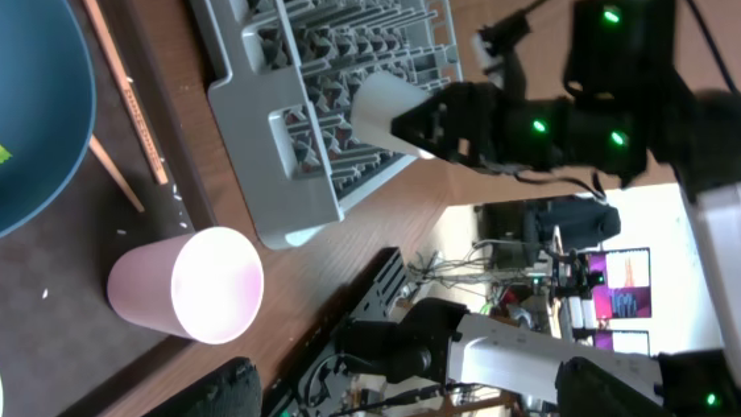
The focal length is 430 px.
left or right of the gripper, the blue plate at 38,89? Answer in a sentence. Relative to the gripper, the blue plate at 38,89 is on the left.
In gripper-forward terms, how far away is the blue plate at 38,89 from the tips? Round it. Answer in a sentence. Depth-wise, along the approach, the blue plate at 38,89 lies in front of the fingers by 19 cm.
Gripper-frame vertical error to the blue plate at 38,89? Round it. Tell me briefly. It's 4 cm up.
